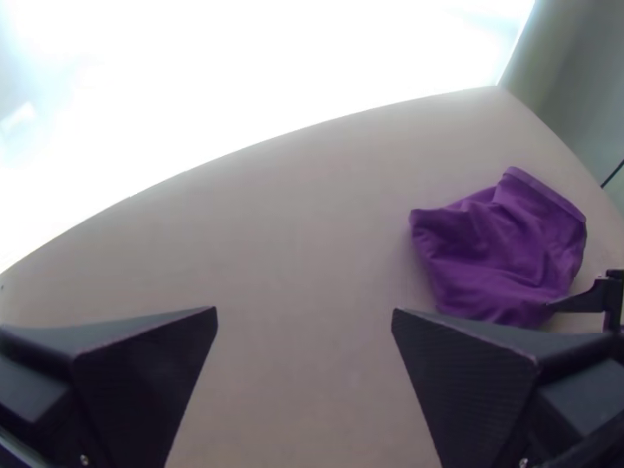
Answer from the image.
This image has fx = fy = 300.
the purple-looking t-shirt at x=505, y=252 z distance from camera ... 12.1 inches
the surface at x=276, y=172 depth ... 15.3 inches
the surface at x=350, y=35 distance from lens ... 19.2 inches
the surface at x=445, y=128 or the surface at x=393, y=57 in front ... The surface at x=445, y=128
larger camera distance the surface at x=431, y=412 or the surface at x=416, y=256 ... The surface at x=416, y=256
